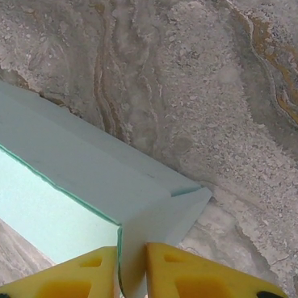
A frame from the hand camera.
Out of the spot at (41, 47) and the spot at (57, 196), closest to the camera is the spot at (57, 196).
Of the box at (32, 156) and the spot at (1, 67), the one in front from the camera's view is the box at (32, 156).
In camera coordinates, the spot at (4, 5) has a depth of twenty-seven centimetres.
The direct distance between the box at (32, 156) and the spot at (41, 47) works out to nineteen centimetres.
